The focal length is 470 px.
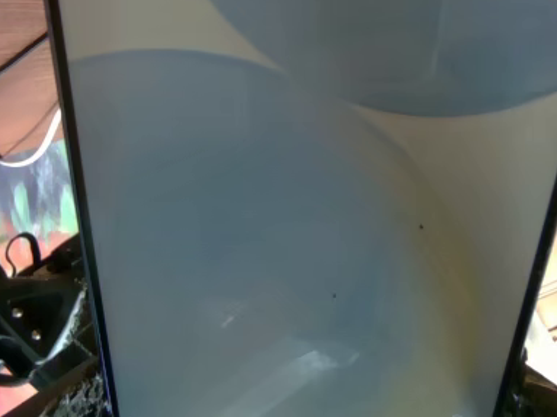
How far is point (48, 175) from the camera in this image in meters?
1.17

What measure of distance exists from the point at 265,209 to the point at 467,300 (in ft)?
0.12

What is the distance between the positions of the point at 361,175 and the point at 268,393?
0.04 m

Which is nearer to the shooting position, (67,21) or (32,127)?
(67,21)

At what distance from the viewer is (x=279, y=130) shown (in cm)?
7.0

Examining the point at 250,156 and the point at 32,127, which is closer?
the point at 250,156

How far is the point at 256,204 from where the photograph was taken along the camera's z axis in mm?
74

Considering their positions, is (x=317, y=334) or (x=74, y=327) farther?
(x=74, y=327)

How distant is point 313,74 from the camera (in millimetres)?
67

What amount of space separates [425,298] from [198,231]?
0.128 feet

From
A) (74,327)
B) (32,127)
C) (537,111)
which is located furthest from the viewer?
(32,127)

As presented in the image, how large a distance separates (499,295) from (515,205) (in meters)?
0.02

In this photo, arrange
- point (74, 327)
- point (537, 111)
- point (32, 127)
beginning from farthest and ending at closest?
1. point (32, 127)
2. point (74, 327)
3. point (537, 111)

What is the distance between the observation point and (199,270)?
0.08 metres

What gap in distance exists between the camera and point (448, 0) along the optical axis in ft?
0.20

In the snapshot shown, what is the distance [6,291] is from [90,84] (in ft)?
1.14

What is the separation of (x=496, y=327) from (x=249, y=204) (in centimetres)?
4.7

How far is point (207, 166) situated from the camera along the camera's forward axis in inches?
2.86

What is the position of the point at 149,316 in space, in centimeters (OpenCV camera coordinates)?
(-2.2, 1.9, 8.3)

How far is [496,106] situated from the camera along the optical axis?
6.5 centimetres

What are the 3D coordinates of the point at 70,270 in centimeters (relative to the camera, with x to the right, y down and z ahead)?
(-17.1, 5.2, 40.3)

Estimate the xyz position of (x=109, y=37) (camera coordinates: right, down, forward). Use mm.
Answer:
(-23, -24, 67)

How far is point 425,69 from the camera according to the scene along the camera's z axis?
0.07 m
